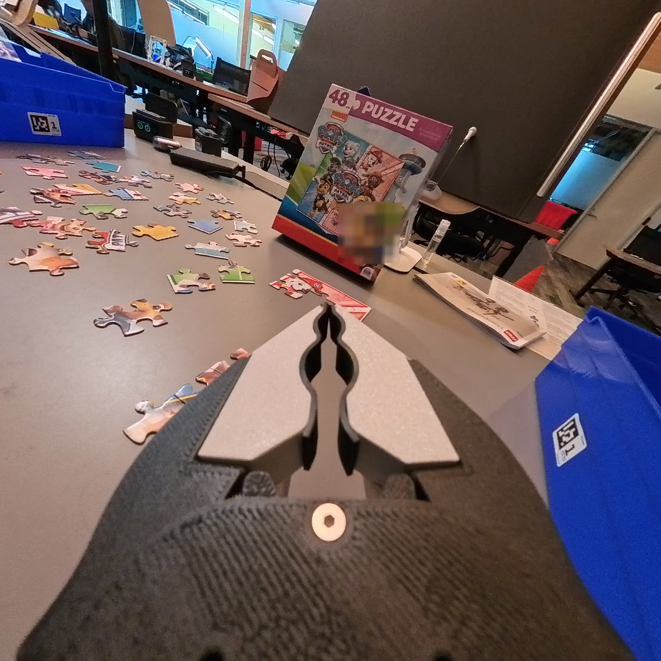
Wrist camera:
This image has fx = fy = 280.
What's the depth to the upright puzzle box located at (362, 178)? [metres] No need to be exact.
approx. 0.38 metres

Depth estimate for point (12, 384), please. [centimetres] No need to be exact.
approx. 16 centimetres

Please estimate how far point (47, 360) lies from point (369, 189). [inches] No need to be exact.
approx. 15 inches

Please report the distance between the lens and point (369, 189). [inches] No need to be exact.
approx. 15 inches

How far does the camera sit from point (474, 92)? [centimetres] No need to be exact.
approx. 38 centimetres

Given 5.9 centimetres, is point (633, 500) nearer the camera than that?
no

